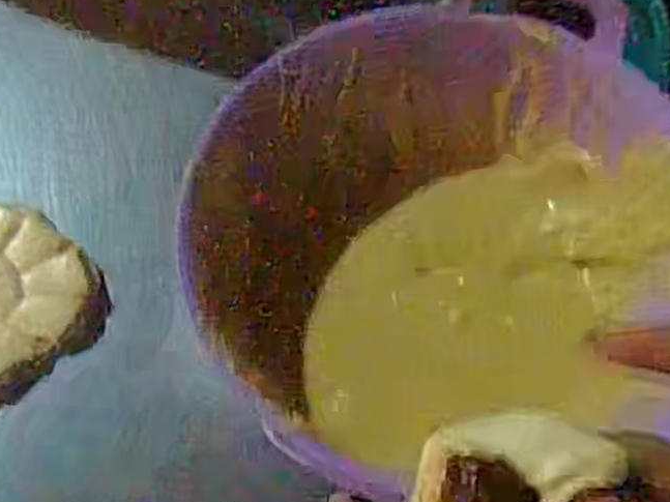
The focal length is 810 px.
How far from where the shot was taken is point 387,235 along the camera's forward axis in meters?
0.547

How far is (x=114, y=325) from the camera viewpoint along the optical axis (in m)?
0.538

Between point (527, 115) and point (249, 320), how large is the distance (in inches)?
8.29

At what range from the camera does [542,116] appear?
1.819 feet

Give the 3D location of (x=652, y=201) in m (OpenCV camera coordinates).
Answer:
(0.172, -0.025, 0.533)

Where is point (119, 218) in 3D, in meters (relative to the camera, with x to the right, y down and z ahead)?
(-0.154, -0.024, 0.570)

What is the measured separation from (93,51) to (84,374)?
0.253 metres

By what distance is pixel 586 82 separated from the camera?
543 mm

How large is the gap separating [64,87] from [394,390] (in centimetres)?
32.8

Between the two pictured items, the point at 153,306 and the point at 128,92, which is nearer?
the point at 153,306

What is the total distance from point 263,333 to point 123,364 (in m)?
0.102

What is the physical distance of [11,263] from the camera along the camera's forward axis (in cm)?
52.1

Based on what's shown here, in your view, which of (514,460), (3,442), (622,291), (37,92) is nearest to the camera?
(514,460)

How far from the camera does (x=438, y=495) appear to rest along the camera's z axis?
0.220 meters

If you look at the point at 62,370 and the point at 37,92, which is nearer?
the point at 62,370

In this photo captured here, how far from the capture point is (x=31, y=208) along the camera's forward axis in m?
0.551

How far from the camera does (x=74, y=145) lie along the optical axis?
23.21 inches

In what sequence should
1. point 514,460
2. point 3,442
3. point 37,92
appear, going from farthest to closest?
1. point 37,92
2. point 3,442
3. point 514,460

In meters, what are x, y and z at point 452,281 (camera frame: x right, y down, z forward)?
(0.068, 0.020, 0.551)

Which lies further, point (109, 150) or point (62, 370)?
point (109, 150)

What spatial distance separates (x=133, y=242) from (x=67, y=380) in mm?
110

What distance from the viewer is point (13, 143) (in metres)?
0.580

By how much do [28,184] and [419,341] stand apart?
0.971ft
